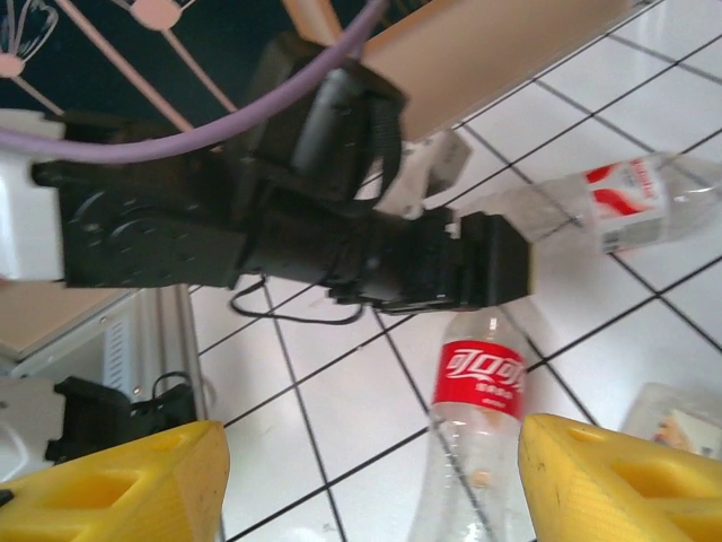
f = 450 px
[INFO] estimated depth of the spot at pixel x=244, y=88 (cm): 50.4
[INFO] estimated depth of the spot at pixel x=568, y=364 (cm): 33.8
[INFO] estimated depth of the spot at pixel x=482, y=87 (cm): 57.2
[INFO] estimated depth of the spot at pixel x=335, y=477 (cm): 36.0
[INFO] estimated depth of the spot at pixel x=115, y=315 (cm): 59.4
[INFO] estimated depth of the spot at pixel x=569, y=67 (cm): 52.2
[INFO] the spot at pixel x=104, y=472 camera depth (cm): 7.0
